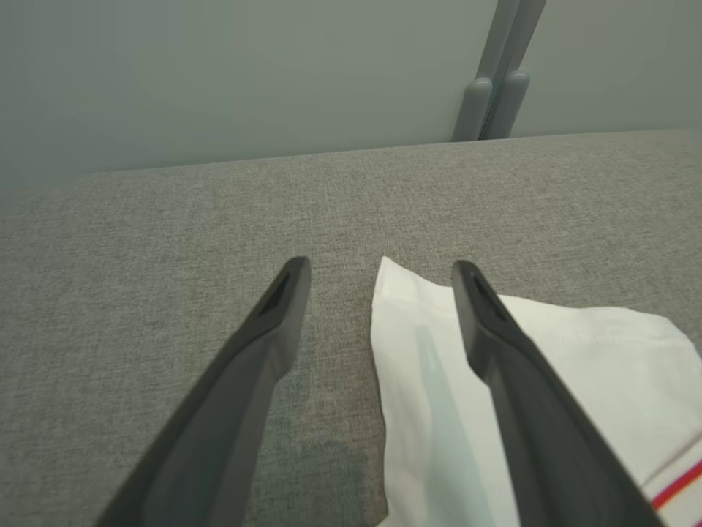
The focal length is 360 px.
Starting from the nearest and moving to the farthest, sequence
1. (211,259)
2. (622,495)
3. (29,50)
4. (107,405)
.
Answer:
(622,495)
(107,405)
(211,259)
(29,50)

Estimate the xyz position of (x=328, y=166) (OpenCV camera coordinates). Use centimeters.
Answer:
(-1.4, -6.0, 22.2)

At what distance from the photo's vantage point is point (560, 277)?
174 millimetres

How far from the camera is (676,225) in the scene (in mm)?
195

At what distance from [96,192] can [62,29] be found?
0.198 m

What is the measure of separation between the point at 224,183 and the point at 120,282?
0.251 feet

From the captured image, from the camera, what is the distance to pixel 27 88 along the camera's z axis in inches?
12.37

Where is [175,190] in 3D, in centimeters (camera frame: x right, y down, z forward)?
(-9.9, -4.1, 20.5)

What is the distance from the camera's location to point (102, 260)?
0.573ft

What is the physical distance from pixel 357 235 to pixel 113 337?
11.6 cm

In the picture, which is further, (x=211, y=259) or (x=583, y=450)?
(x=211, y=259)

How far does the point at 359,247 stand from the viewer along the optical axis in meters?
0.179

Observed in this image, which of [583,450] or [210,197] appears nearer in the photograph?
[583,450]

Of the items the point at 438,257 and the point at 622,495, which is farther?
the point at 438,257

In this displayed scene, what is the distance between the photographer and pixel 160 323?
15.4 cm

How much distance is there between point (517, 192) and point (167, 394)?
20.4cm

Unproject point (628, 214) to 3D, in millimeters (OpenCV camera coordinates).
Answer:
(167, -30, 202)

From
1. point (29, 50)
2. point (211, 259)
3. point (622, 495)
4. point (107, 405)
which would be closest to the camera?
point (622, 495)

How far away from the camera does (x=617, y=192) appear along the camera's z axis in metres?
0.212

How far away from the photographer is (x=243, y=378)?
74 mm

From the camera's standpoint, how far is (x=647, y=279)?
0.174 m

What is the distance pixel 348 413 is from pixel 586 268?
0.142 metres

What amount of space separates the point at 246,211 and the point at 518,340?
0.158 m
